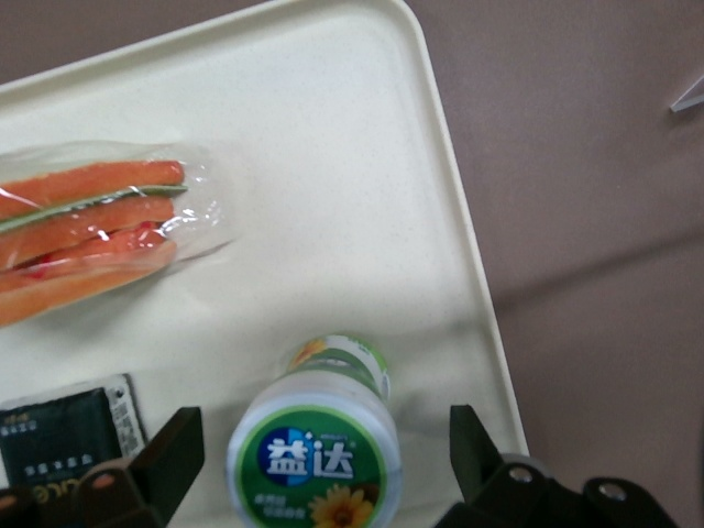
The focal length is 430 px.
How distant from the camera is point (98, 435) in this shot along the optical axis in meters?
0.192

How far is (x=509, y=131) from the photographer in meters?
0.199

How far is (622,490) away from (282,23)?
215mm

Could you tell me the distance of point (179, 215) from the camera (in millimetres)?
206

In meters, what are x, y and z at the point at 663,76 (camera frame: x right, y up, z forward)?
(0.141, 0.087, 0.193)

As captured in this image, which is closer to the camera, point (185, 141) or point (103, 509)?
point (103, 509)

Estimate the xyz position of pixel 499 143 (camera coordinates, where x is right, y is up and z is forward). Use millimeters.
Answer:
(68, 57, 200)

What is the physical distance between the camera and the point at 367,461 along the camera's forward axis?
124mm

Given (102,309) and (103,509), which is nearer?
(103,509)

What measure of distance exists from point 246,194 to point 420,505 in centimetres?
17.6

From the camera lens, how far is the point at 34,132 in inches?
8.18

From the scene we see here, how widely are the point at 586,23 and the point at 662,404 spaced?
0.604ft

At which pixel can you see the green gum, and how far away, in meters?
[316, 441], 0.124 meters

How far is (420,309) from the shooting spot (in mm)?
204

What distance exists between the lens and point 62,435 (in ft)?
0.630

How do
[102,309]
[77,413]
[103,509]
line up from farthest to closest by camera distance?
1. [102,309]
2. [77,413]
3. [103,509]

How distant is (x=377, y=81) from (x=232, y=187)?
0.085 metres

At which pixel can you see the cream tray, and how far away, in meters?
[330,165], 0.202 meters

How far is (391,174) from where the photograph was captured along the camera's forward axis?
20.1 centimetres
